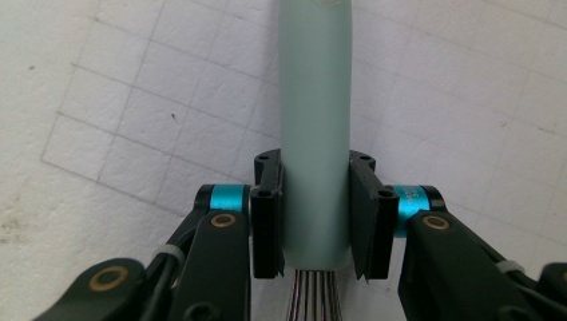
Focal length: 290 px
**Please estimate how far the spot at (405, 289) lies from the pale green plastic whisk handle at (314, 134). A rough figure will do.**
Going straight from the spot at (405, 289) to the pale green plastic whisk handle at (314, 134) covers 5 centimetres.

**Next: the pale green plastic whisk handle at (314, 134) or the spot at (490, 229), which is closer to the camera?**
Measured from the camera, the closer of the pale green plastic whisk handle at (314, 134) and the spot at (490, 229) is the pale green plastic whisk handle at (314, 134).

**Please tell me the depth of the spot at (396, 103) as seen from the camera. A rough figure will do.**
The spot at (396, 103) lies at roughly 11 centimetres from the camera.

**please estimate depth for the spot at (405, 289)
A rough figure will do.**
The spot at (405, 289) sits 7 centimetres from the camera.

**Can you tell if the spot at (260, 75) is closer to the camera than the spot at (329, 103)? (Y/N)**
N.

